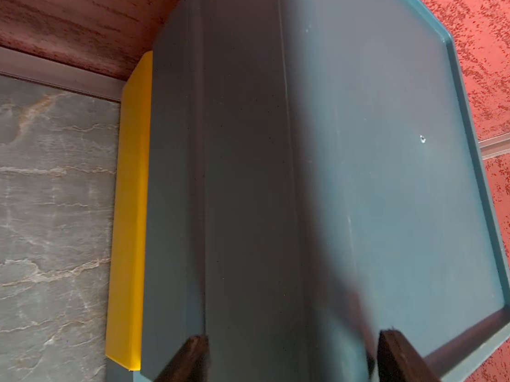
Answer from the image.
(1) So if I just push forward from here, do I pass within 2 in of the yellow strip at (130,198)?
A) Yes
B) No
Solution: B) No
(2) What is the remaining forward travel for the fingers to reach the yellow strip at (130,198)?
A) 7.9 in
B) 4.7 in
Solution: B) 4.7 in
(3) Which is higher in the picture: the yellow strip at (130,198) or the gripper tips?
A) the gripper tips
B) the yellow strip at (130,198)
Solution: B) the yellow strip at (130,198)
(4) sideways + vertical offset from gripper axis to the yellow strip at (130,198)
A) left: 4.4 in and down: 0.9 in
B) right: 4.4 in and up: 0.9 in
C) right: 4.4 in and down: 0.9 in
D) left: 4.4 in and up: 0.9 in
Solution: A) left: 4.4 in and down: 0.9 in
